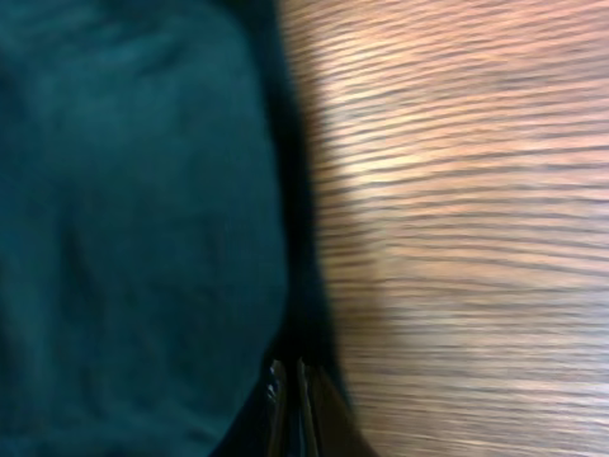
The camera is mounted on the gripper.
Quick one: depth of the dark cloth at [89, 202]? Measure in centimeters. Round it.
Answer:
16
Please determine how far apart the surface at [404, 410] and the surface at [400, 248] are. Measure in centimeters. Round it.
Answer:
5
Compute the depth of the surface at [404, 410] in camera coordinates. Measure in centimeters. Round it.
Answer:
12
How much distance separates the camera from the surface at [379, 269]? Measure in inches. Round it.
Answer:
5
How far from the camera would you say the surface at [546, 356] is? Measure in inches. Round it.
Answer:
4
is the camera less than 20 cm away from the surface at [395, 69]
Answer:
Yep.
